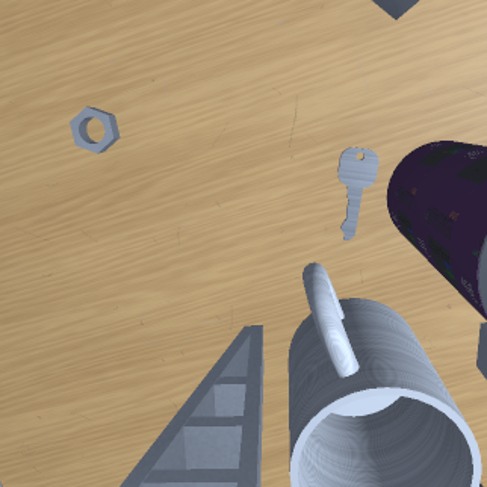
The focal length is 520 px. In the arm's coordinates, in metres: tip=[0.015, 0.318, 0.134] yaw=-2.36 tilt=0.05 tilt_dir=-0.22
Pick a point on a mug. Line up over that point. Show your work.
Mug: pixel (372, 443)
Going straight down, the gripper lands at: (325, 223)
Offset right in the image ≈ 0.022 m
Offset up in the image ≈ -0.107 m
Image right, in the arm's axes = (cos(yaw), sin(yaw)) = (cos(-2.36), sin(-2.36)) = (-0.710, -0.704)
Image up, in the arm's axes = (-sin(yaw), cos(yaw)) = (0.704, -0.710)
Move = offset right × image right + offset up × image up = 0.022 × (-0.710, -0.704) + (-0.107) × (0.704, -0.710) = (-0.091, 0.060) m
Goal = tip + move = (0.015, 0.318) + (-0.091, 0.060) = (-0.076, 0.378) m
Distance to move = √((-0.091)² + 0.060²) = 0.109 m
Lined up already (within 0.02 m)? 0.109 ≥ 0.02, so no
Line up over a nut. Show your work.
Nut: pixel (82, 132)
Going straight down, the gripper lands at: (325, 223)
Offset right in the image ≈ -0.118 m
Offset up in the image ≈ 0.048 m
Image right, in the arm's axes = (cos(yaw), sin(yaw)) = (cos(-2.36), sin(-2.36)) = (-0.710, -0.704)
Image up, in the arm's axes = (-sin(yaw), cos(yaw)) = (0.704, -0.710)
Move = offset right × image right + offset up × image up = -0.118 × (-0.710, -0.704) + 0.048 × (0.704, -0.710) = (0.118, 0.049) m
Goal = tip + move = (0.015, 0.318) + (0.118, 0.049) = (0.133, 0.367) m
Distance to move = √(0.118² + 0.049²) = 0.128 m
Lined up already (within 0.02 m)? 0.128 ≥ 0.02, so no
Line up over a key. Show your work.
Key: pixel (356, 183)
Going straight down, the gripper lands at: (325, 223)
Offset right in the image ≈ 0.015 m
Offset up in the image ≈ 0.021 m
Image right, in the arm's axes = (cos(yaw), sin(yaw)) = (cos(-2.36), sin(-2.36)) = (-0.710, -0.704)
Image up, in the arm's axes = (-sin(yaw), cos(yaw)) = (0.704, -0.710)
Move = offset right × image right + offset up × image up = 0.015 × (-0.710, -0.704) + 0.021 × (0.704, -0.710) = (0.004, -0.025) m
Goal = tip + move = (0.015, 0.318) + (0.004, -0.025) = (0.019, 0.293) m
Distance to move = √(0.004² + (-0.025)²) = 0.025 m
Lined up already (within 0.02 m)? 0.025 ≥ 0.02, so no
